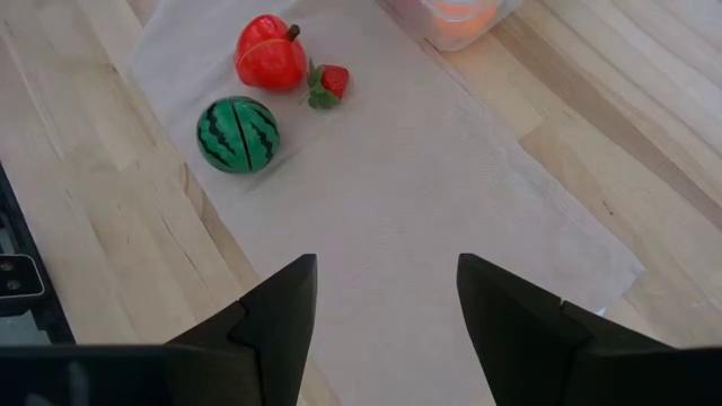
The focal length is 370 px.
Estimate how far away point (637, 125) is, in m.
0.278
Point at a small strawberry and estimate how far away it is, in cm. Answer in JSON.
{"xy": [327, 78], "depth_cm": 29.7}
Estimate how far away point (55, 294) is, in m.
0.330
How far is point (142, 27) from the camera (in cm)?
37.7
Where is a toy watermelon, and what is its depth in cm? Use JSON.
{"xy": [237, 130], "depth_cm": 26.8}
